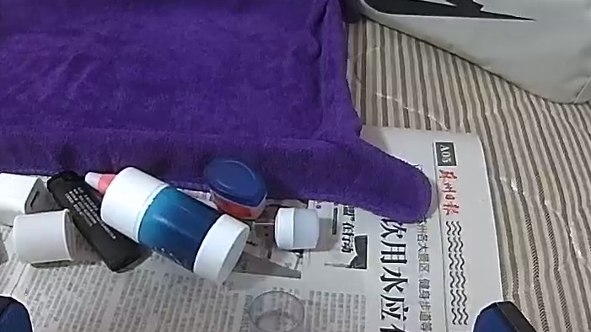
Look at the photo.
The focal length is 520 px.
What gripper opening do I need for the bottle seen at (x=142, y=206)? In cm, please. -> About 3.3cm
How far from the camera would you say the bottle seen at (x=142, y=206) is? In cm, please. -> About 26.4cm
